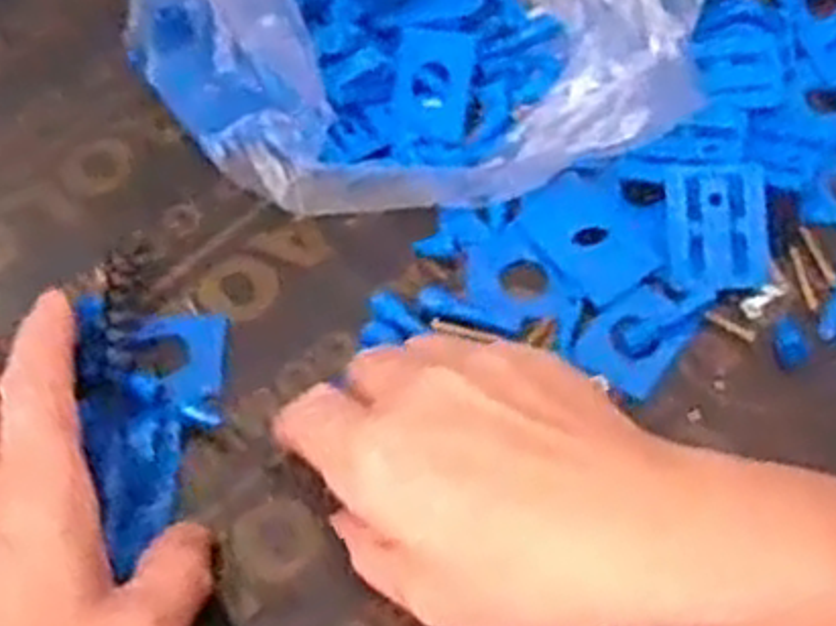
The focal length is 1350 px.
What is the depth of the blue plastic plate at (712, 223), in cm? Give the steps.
Opposite edges: (714, 168), (714, 296)
True span: about 4.6 cm
Span in the image = 296 - 168 = 128 px
Depth = focal length * true span / span in the image = 1350 * 4.6 / 128 = 48.5 cm
